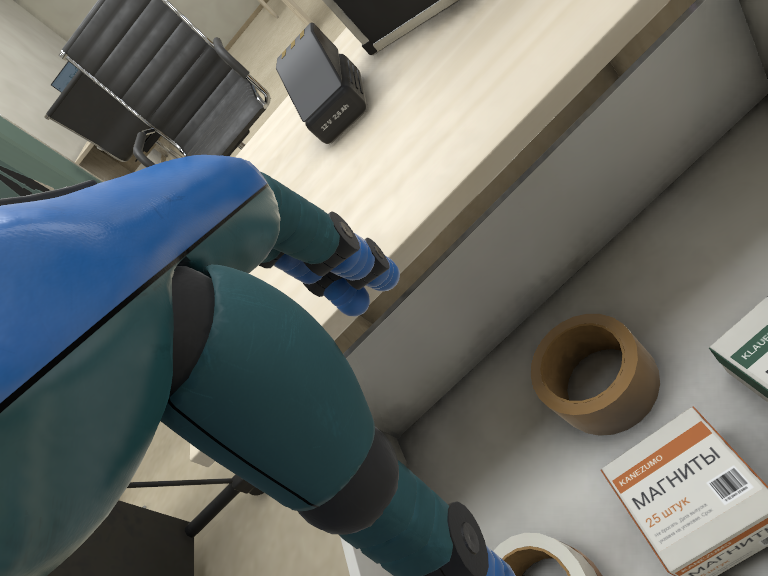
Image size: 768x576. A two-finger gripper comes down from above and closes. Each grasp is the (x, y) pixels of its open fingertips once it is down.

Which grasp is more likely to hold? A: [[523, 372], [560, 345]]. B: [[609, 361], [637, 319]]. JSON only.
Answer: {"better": "B", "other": "finger_hits_object"}

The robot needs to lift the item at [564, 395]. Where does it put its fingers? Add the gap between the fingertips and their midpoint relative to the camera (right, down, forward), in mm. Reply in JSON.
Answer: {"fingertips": [[614, 359], [645, 330]], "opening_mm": 37, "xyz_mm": [217, 50, 469]}

